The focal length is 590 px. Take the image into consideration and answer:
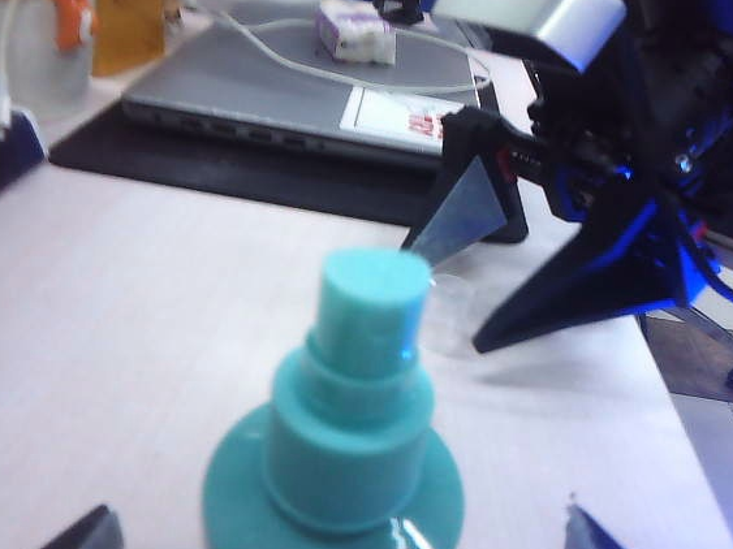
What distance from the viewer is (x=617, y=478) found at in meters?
0.199

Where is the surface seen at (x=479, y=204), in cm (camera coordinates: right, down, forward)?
(5.4, -3.3, 28.2)

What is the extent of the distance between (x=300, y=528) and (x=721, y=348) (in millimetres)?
1561

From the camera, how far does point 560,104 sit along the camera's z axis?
24.2 centimetres

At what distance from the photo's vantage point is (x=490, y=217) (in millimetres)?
289

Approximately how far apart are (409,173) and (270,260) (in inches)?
4.90

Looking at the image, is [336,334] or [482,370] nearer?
[336,334]

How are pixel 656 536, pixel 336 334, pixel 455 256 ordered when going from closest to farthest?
pixel 336 334 → pixel 656 536 → pixel 455 256

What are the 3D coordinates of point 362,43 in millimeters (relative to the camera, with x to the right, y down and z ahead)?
(-3, -178, 463)

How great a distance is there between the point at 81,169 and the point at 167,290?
0.378 ft

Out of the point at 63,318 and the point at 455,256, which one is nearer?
the point at 63,318

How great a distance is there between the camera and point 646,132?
205 mm

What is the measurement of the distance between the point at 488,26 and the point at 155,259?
170mm

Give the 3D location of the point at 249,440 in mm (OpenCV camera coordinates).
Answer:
(-21, 29, 104)

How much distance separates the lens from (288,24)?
52.3 centimetres

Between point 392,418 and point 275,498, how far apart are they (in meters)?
0.024

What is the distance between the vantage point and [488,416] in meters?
0.214

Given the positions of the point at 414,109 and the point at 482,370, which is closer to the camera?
the point at 482,370

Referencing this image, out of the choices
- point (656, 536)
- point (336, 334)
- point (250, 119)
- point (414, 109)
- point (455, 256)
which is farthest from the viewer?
point (414, 109)

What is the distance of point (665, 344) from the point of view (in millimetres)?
1367

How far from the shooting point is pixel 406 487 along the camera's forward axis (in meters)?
0.093

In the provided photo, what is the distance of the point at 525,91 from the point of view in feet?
1.827

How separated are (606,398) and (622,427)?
0.014 m
